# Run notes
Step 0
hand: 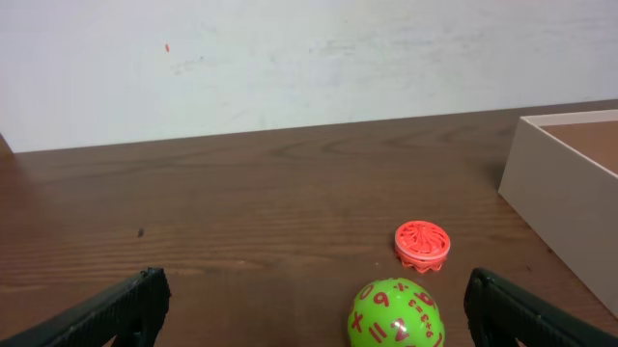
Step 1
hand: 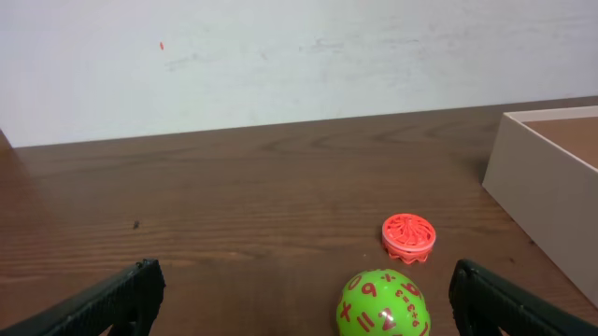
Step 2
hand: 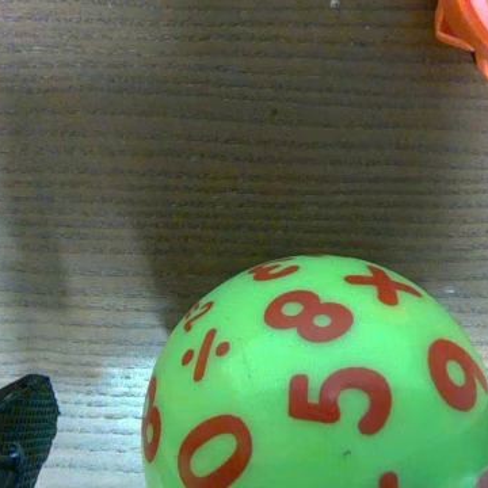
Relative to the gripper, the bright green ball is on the right.
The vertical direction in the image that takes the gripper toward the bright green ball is up.
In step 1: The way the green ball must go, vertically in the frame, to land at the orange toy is up.
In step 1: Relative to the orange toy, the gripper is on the left.
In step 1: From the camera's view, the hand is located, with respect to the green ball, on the left.
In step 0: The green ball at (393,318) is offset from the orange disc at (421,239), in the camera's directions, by 5.5 cm left, 2.8 cm down and 10.7 cm back.
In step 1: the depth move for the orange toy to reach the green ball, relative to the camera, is closer
